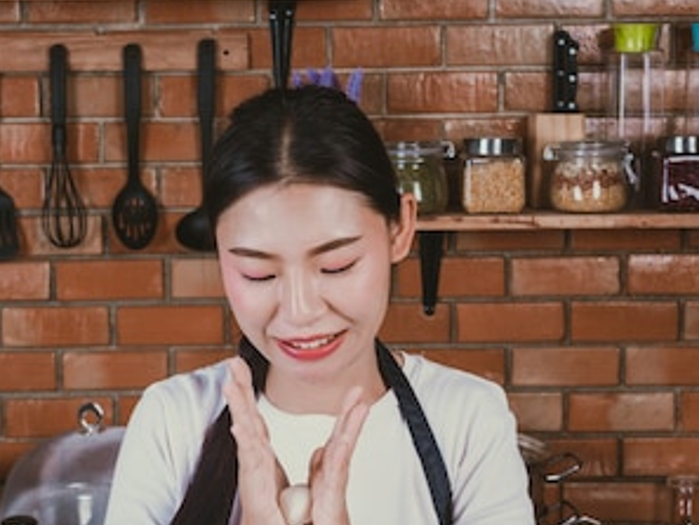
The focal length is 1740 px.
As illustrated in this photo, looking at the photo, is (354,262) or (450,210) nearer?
(354,262)

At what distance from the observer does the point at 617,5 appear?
331 cm

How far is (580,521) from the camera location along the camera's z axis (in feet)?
9.43

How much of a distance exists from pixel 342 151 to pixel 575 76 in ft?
4.20

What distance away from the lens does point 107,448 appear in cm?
318

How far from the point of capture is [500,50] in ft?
10.8

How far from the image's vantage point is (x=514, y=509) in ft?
7.21

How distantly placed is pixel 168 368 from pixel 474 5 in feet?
2.93

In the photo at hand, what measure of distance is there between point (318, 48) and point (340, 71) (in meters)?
0.06

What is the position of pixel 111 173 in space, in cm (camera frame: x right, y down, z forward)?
(-45, -17, 328)

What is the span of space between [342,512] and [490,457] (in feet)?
1.56

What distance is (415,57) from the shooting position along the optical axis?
3.29 meters

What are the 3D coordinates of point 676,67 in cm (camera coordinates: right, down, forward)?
(61, -36, 333)

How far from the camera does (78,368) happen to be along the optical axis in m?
3.30

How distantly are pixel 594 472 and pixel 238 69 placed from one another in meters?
1.03

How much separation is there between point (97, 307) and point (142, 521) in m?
1.20

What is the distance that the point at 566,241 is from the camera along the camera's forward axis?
3351mm

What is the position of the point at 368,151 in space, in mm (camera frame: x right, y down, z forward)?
(22, -132, 2094)

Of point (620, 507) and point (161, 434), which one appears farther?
point (620, 507)

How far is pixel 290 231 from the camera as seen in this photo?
2.01 m

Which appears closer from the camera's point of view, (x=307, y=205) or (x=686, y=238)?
(x=307, y=205)
